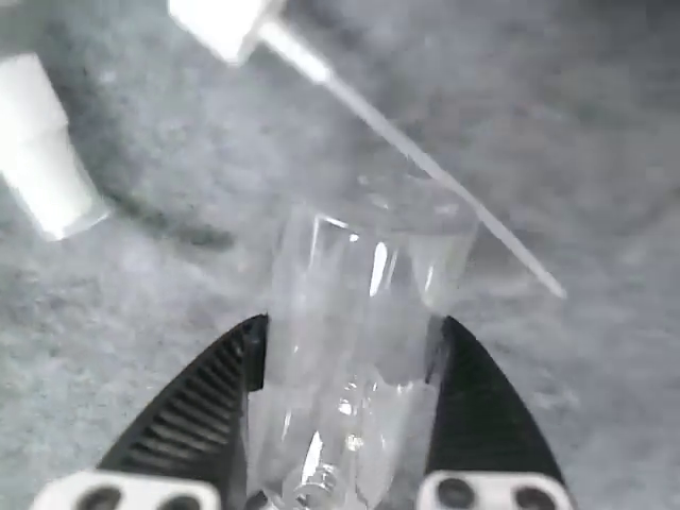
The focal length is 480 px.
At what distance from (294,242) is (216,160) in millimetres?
31

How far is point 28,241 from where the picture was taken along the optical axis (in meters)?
0.144

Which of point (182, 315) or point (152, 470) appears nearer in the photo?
point (152, 470)

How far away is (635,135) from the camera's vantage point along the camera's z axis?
0.407 ft

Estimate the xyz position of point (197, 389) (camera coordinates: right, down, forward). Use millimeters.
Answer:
(-32, 28, 100)

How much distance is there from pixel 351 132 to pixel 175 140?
4.8 centimetres

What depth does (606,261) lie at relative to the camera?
143 millimetres

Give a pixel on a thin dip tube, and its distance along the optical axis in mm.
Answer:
[395, 137], 126 mm

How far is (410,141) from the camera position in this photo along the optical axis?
0.126m

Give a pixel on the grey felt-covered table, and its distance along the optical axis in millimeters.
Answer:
[594,129], 123 millimeters

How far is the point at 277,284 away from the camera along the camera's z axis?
0.472ft

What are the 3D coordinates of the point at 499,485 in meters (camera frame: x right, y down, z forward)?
(0.024, 0.036, 0.077)

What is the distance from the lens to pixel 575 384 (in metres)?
0.167

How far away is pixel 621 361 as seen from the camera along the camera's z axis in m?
0.161

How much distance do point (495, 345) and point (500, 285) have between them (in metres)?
0.024

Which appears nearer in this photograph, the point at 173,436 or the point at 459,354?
the point at 173,436

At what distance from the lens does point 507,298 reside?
0.491ft

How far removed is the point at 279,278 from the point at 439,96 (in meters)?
0.068
